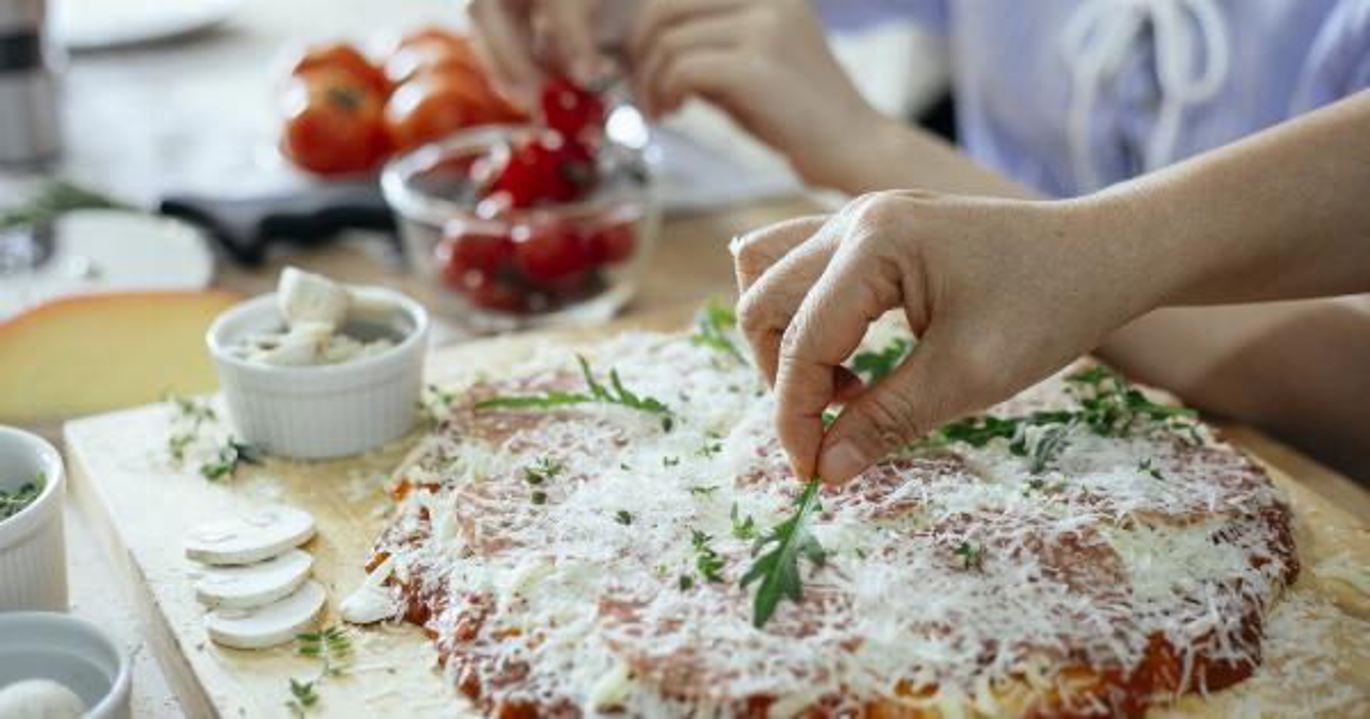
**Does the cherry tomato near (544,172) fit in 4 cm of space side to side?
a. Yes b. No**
a.

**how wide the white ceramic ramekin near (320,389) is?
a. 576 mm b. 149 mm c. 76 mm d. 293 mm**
c.

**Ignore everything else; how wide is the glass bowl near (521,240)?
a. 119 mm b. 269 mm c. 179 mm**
a.

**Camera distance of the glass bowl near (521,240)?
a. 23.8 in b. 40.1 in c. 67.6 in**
b.

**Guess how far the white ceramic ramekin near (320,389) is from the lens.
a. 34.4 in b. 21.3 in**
a.

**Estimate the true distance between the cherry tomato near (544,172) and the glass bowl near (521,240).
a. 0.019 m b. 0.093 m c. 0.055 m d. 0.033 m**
c.

